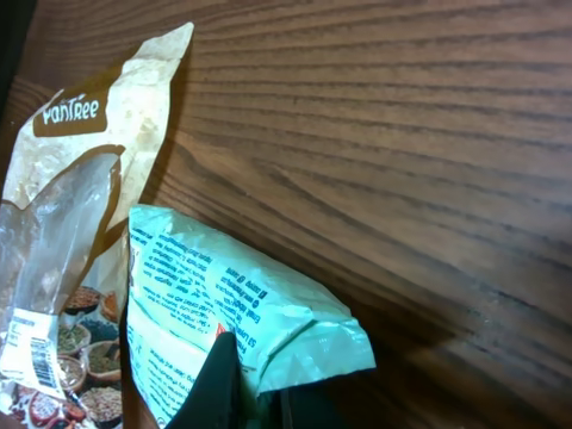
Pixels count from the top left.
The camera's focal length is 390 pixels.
The barcode label at pixel [25, 350] sits 17.9 cm from the camera.
From the lens, the point at [74, 91] is about 22.7 cm away.
The 3D distance between the barcode label at pixel [25, 350] and the packet at pixel [216, 292] comes to 14.2 cm.
The actual distance between the point at [104, 204] and the point at [393, 247] is close to 14.1 cm.
The camera sees the packet at pixel [216, 292] at a depth of 9.8 cm.
The camera's distance to the point at [322, 271] comes out to 13.5 cm.
The point at [188, 167] lies at roughly 18.8 cm from the camera.
When the point at [393, 247] and the point at [104, 204] are compared by camera distance, the farther is the point at [104, 204].
